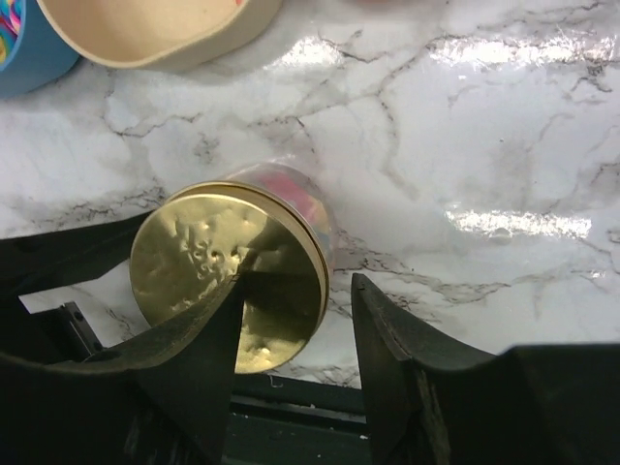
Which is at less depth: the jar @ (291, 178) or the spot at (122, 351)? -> spot at (122, 351)
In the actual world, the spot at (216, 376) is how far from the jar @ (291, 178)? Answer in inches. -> 4.5
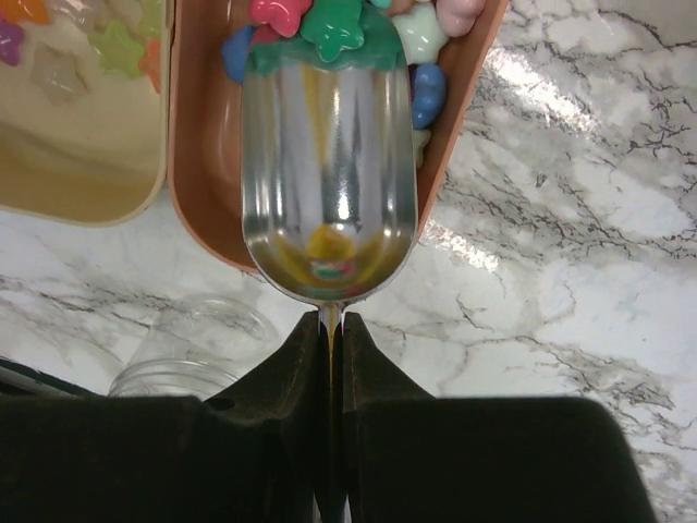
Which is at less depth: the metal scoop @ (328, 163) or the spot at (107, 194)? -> metal scoop @ (328, 163)
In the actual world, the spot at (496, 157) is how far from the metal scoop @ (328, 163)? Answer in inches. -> 4.2
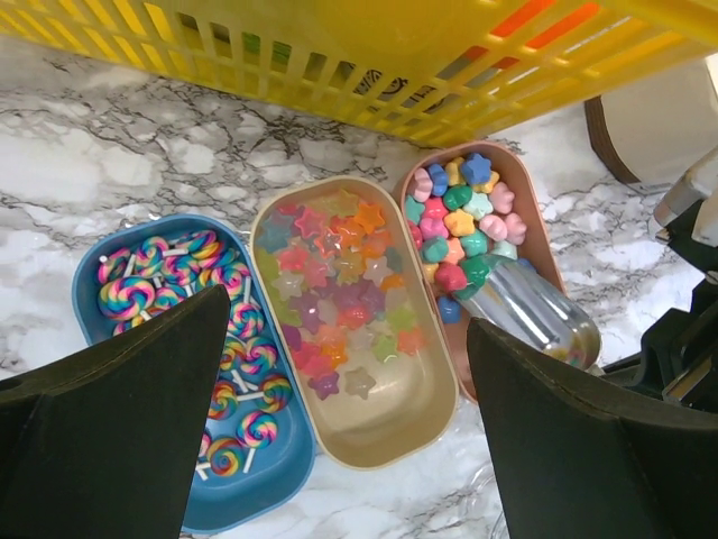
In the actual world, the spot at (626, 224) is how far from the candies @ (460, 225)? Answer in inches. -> 6.8
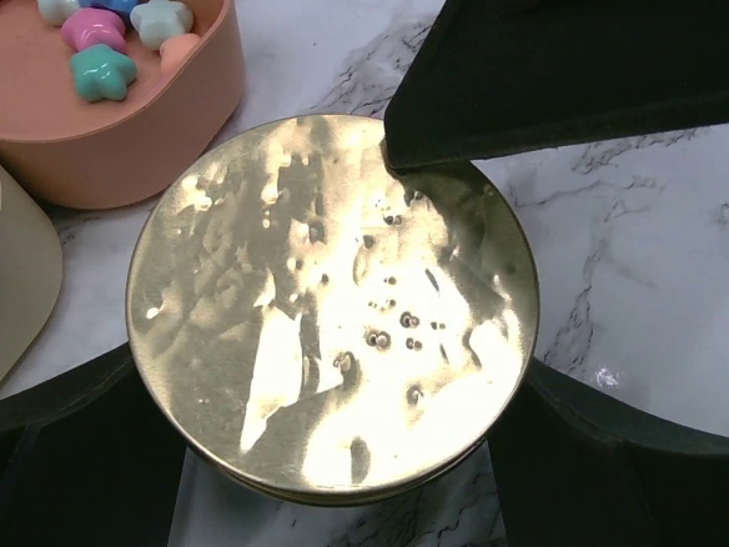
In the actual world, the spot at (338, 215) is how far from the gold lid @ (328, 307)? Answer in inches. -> 0.8
